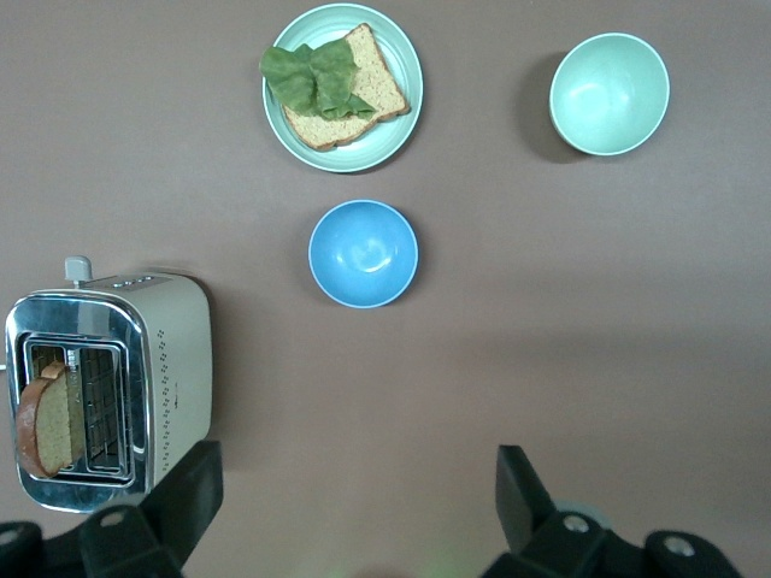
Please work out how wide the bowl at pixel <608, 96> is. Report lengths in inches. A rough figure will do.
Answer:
~5 in
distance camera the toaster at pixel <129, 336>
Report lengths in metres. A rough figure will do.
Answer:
~0.48 m
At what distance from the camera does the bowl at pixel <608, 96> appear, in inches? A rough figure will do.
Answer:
~23 in
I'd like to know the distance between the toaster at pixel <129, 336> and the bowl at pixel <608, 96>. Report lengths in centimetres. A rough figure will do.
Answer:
~62 cm
